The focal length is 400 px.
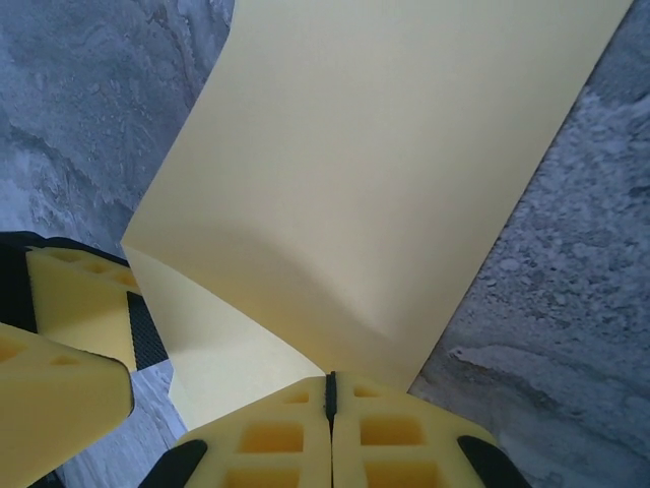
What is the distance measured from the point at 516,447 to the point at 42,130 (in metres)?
0.302

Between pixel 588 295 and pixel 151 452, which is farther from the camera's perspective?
pixel 151 452

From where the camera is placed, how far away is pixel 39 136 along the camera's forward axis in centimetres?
25.7

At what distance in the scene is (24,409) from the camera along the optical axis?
81 millimetres

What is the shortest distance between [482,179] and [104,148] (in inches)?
7.27

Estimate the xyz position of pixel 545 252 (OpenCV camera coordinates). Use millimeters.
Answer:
(41, 2, 73)

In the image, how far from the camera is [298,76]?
0.342 ft

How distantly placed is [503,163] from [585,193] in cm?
1.5

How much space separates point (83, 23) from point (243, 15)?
0.396ft

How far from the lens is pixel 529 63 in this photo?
0.069 m

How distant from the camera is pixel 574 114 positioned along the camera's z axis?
66mm

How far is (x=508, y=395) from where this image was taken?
82mm

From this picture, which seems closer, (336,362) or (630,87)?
(630,87)

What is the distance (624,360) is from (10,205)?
42.9cm

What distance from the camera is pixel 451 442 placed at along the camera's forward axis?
6.1 centimetres

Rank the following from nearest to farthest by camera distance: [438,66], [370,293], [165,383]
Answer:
[438,66]
[370,293]
[165,383]

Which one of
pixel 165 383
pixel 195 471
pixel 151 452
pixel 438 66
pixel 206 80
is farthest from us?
pixel 151 452

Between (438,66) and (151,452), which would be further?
(151,452)

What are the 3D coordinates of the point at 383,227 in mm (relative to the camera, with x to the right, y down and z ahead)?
(14, -4, 95)

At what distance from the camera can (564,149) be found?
0.068 metres

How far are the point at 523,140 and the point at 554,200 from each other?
0.040 ft

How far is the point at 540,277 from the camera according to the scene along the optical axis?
0.074 m

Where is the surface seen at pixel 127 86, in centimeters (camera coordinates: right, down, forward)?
(-8.5, -6.7, 16.7)
